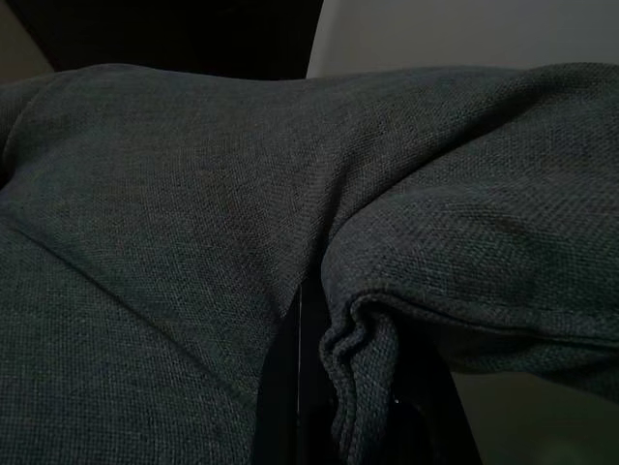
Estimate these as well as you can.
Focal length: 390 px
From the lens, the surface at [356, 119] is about 10.1 cm away.
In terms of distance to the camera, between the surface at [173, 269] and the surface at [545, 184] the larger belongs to the surface at [173, 269].
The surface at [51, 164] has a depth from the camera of 12.9 cm.
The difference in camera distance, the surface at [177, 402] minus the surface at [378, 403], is 2.3 cm.
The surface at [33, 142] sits 13.4 cm from the camera.
